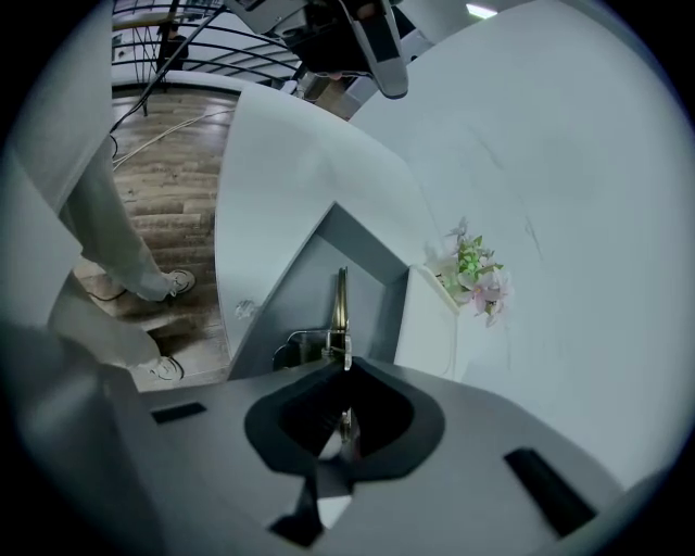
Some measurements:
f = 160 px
* **camera-to-point <495, 327> distance (centimeters):** 41.6
* **camera depth of point <354, 333> (centimeters):** 19.1
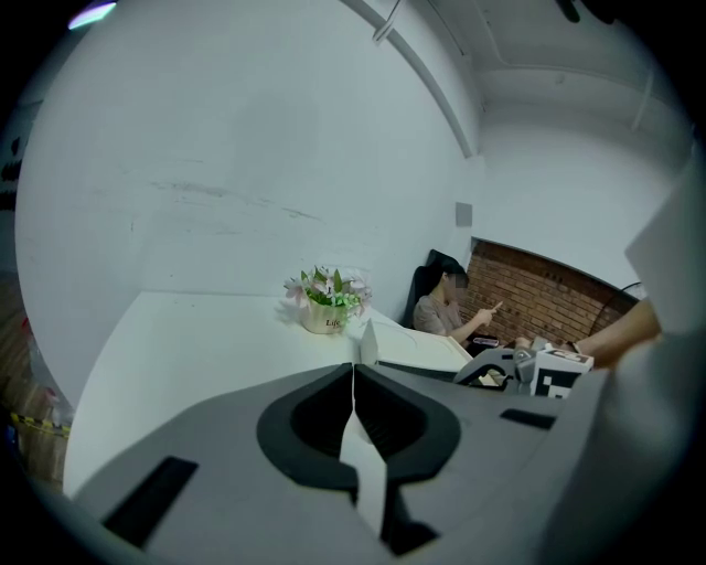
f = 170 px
* **camera-to-point <298, 390> distance (centimeters):** 7.1
* **camera depth of point <337, 236> (centimeters):** 62.7
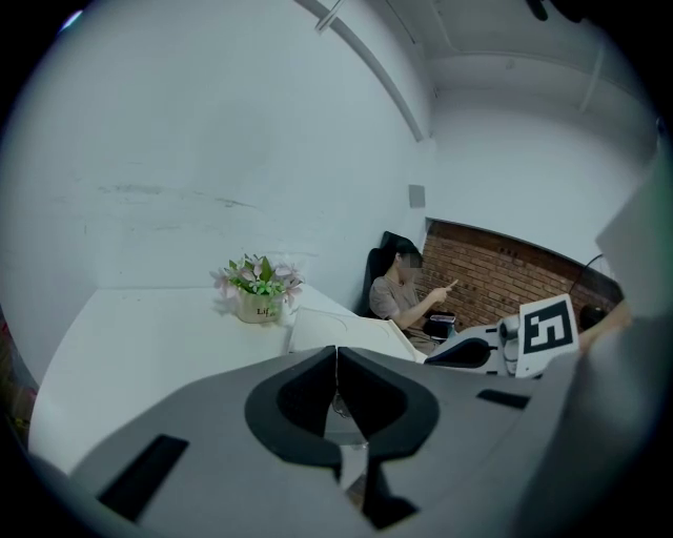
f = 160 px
* **camera-to-point <326, 198> distance (centimeters):** 69.9
* **camera depth of point <326, 230> (centimeters):** 76.6
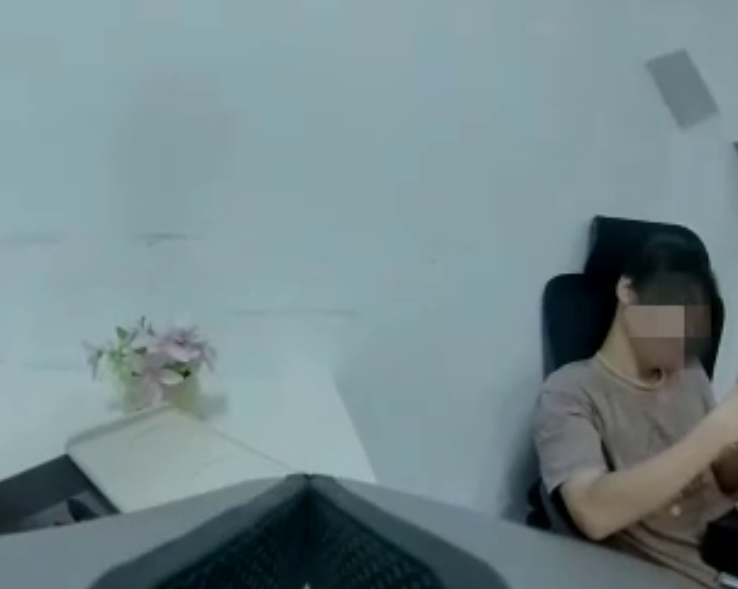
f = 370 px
* **camera-to-point <348, 289> distance (centimeters):** 77.1
* **camera depth of point <123, 86> (centimeters):** 59.6
